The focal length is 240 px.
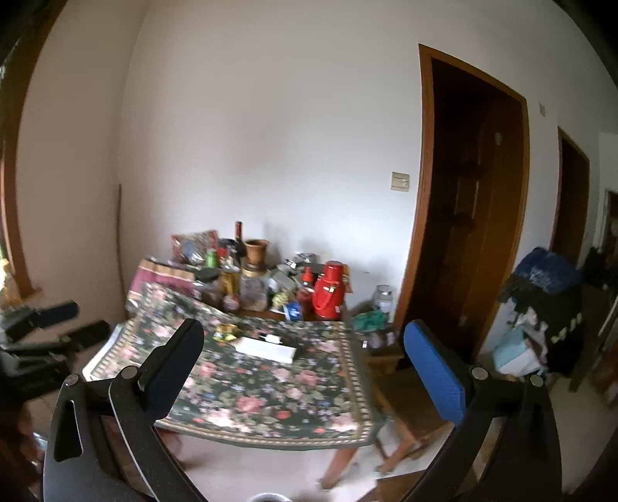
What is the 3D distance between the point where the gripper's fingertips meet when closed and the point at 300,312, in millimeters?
642

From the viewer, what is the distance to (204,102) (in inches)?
33.43

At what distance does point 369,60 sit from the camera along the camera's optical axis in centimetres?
78.2

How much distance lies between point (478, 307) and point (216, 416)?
1757mm

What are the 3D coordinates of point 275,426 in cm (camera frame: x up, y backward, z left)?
(-34.6, -38.9, 5.4)

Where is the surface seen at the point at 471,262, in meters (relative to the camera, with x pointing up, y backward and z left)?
(-0.055, -1.442, -1.261)

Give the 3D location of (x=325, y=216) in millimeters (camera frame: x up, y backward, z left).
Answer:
(173, -1035, -104)

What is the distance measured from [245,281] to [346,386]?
473 millimetres

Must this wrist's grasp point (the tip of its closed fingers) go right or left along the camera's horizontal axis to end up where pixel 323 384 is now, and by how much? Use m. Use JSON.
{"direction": "right", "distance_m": 0.052}

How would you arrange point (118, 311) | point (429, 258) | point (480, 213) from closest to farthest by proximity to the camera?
point (118, 311), point (480, 213), point (429, 258)

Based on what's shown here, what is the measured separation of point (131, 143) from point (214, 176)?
537 millimetres

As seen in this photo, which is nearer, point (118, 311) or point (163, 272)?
point (163, 272)

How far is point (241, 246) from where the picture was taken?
35.06 inches

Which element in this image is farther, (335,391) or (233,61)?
(233,61)

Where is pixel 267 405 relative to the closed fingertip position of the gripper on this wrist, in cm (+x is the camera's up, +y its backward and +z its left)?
(-29.1, -31.3, 7.7)

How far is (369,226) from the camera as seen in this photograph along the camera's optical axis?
105.0 cm

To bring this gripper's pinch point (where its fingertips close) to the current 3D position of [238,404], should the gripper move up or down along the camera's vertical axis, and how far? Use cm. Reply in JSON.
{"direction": "down", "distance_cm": 28.9}

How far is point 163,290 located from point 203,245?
1.165 feet

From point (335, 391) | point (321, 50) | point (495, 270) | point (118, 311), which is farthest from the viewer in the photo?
point (495, 270)

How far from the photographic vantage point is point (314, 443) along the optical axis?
1.334 ft

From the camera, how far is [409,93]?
32.68 inches

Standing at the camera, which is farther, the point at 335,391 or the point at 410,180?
the point at 410,180

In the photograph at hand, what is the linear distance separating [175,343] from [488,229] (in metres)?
1.81

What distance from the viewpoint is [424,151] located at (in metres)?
0.91

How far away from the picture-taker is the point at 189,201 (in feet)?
3.27

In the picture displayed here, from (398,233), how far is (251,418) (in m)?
0.97

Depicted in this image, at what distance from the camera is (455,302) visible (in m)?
1.59
